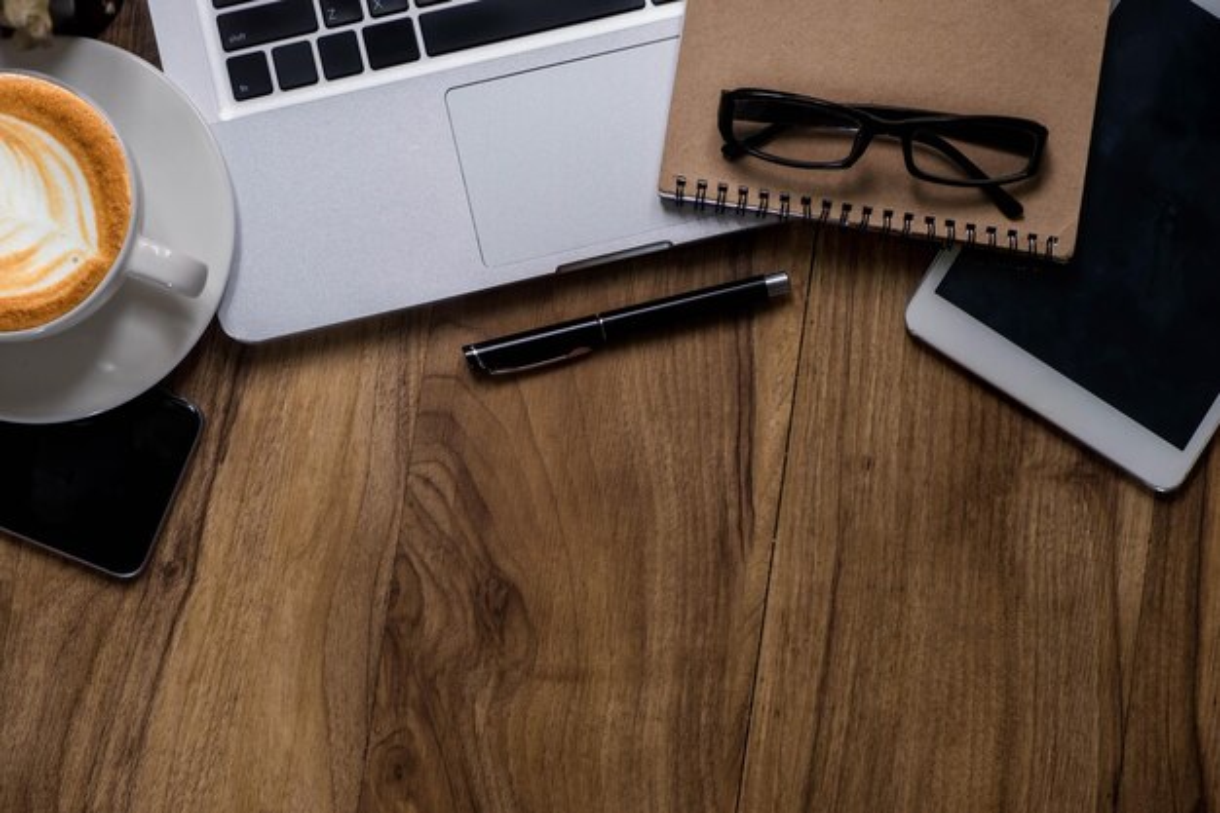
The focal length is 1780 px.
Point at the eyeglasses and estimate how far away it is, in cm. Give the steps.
Pixel: (858, 131)
Edges: (718, 119), (1037, 158)
Apparent size = √((1037 − 718)² + (158 − 119)²) = 321 px
Actual size ≈ 13.3 cm
Distance from the camera = focal length × actual size / apparent size = 1780 × 13.3 / 321 = 73.8 cm
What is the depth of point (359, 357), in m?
0.771
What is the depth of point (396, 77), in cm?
73.2
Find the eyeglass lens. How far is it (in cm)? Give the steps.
Pixel: (794, 131)
Edges: (733, 121), (854, 141)
Apparent size = √((854 − 733)² + (141 − 121)²) = 123 px
Actual size ≈ 5.1 cm
Distance from the camera = focal length × actual size / apparent size = 1780 × 5.1 / 123 = 73.8 cm
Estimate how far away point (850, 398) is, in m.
0.767
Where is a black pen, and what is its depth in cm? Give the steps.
Pixel: (618, 324)
Edges: (470, 363), (786, 281)
Apparent size = √((786 − 470)² + (363 − 281)²) = 326 px
Actual size ≈ 14.0 cm
Distance from the camera = focal length × actual size / apparent size = 1780 × 14.0 / 326 = 76.4 cm
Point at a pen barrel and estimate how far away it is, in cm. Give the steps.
Pixel: (688, 307)
Edges: (603, 326), (786, 279)
Apparent size = √((786 − 603)² + (326 − 279)²) = 189 px
Actual size ≈ 8.1 cm
Distance from the camera = focal length × actual size / apparent size = 1780 × 8.1 / 189 = 76.3 cm
